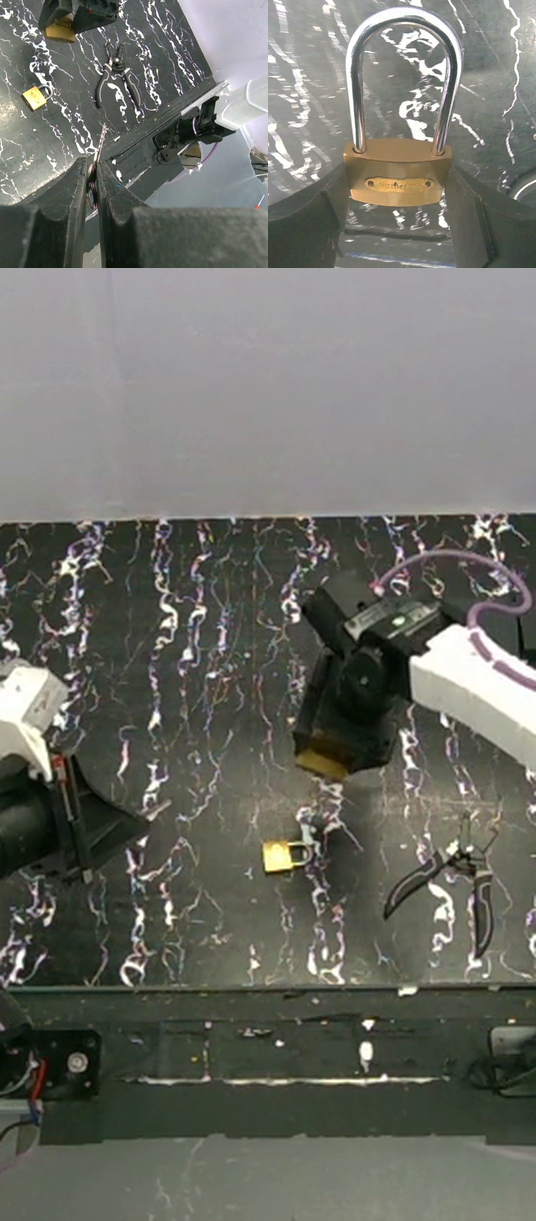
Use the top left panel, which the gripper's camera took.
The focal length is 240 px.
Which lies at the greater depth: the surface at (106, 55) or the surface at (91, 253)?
surface at (106, 55)
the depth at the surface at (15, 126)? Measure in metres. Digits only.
0.404
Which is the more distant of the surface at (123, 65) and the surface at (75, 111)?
surface at (123, 65)
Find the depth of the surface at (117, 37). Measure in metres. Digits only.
0.589
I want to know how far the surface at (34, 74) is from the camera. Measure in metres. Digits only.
0.441
